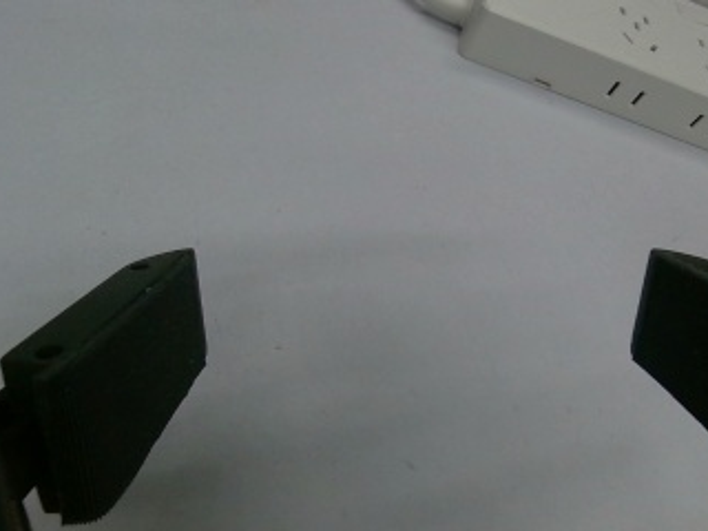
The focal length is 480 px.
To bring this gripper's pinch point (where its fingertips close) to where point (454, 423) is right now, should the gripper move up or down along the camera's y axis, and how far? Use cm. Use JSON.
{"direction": "down", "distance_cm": 4.1}

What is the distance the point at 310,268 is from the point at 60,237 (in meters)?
0.07

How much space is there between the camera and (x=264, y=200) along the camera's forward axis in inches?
6.04

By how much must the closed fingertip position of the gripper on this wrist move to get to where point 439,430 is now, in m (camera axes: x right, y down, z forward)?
(0.005, 0.042, 0.017)

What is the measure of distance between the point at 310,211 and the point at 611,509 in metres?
0.12

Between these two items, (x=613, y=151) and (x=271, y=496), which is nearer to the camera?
(x=271, y=496)

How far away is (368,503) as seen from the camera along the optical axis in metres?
0.12

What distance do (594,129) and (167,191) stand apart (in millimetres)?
181

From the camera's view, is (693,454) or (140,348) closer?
(140,348)

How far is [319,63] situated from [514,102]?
3.39 inches

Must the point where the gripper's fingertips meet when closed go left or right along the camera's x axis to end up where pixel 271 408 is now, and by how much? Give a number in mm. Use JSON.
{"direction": "left", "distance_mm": 38}

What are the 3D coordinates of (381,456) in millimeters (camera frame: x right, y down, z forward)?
(7, 49, 122)

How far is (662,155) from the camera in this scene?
0.21 meters

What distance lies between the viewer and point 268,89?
0.18m

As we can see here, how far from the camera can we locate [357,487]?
11.7 centimetres

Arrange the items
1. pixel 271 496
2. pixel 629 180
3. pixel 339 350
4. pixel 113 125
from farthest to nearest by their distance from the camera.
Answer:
pixel 629 180 → pixel 113 125 → pixel 339 350 → pixel 271 496

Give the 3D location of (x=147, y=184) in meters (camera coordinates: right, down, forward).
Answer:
(-0.061, -0.024, 0.147)

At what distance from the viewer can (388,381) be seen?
0.433 feet

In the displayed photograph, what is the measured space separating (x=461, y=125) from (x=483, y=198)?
0.120ft

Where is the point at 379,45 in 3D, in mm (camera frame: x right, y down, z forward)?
(11, -95, 205)

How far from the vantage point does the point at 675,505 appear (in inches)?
5.14

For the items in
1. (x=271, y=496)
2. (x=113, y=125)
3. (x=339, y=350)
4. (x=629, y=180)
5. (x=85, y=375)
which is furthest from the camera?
(x=629, y=180)

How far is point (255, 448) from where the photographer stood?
0.12m

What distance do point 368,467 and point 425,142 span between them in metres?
0.12

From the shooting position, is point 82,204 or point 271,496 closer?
point 271,496

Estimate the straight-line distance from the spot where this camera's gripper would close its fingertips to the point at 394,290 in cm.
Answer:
3.7

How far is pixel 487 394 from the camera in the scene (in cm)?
13.6
